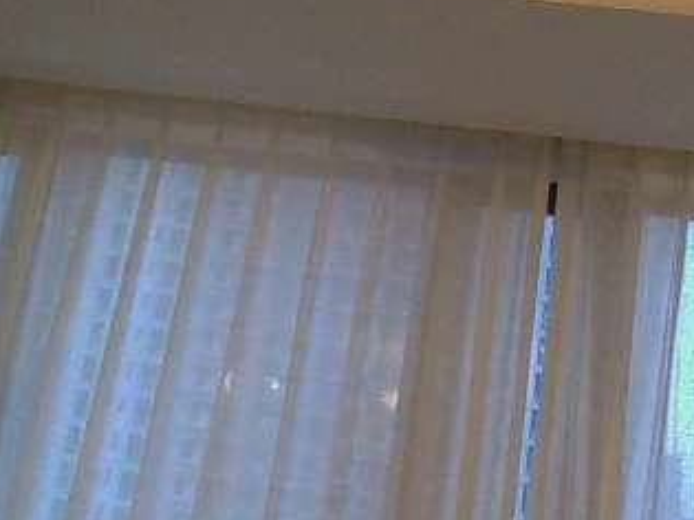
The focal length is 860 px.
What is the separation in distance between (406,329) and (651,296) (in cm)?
77.6

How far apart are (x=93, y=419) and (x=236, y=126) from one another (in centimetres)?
105.9

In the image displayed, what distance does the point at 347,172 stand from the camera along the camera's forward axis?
9.461ft

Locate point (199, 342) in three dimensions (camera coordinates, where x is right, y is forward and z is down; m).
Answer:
(-0.455, 2.758, 0.265)

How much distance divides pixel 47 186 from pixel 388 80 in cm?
125.3

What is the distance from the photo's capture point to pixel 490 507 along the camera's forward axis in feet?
8.107

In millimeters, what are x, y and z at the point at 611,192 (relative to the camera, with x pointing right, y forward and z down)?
(860, 2760, -218)

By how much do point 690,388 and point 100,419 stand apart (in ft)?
5.973

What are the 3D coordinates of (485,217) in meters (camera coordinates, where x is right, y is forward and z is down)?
(0.450, 2.771, -0.135)

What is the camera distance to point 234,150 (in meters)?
2.963

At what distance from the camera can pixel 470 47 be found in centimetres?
223.2

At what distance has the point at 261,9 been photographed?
2260mm

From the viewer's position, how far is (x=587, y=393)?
2.554m

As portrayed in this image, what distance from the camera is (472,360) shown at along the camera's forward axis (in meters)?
2.624

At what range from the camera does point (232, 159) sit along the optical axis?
2.955 m

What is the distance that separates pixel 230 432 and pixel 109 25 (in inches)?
47.17

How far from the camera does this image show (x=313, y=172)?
289.9 cm

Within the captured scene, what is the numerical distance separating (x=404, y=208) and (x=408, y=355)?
49.0cm
